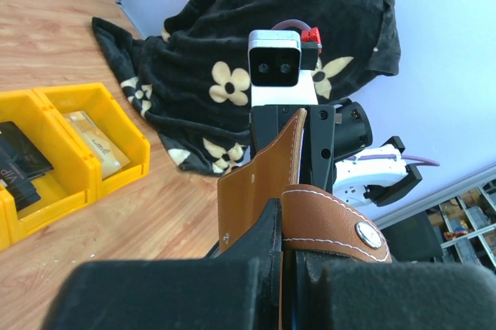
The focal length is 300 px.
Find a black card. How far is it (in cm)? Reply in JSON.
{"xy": [12, 140], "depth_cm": 41.8}
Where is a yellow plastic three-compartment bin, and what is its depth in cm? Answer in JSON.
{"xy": [70, 187], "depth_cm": 45.2}
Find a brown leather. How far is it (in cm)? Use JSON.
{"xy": [255, 183], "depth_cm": 16.3}
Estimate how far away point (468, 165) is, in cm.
80.9
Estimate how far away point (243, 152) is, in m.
0.805
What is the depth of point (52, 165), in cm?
44.6
